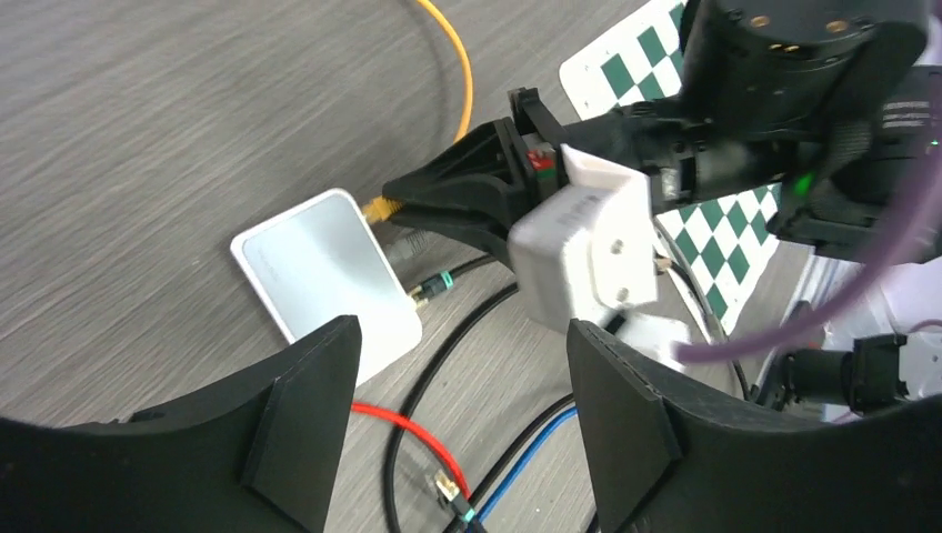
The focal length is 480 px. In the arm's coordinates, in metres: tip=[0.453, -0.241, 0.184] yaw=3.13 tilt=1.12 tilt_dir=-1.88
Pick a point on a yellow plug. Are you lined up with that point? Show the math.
Yellow plug: at (381, 208)
Spot straight below the gripper: (320, 335)
Gap right in the picture ≈ 0.023 m
Gap up in the picture ≈ 0.074 m
Picture right, in the arm's axes = (cos(yaw), sin(yaw)) = (cos(3.13), sin(3.13)) = (-1.000, 0.012)
Picture up, in the arm's axes = (-sin(yaw), cos(yaw)) = (-0.012, -1.000)
Move = gap right × picture right + gap up × picture up = 0.023 × (-1.000, 0.012) + 0.074 × (-0.012, -1.000) = (-0.024, -0.074) m
Target = tip + move = (0.453, -0.241) + (-0.024, -0.074) = (0.429, -0.315) m
Length of the move = √((-0.024)² + (-0.074)²) = 0.078 m
Lined up (within 0.02 m)? 0.078 ≥ 0.02, so no
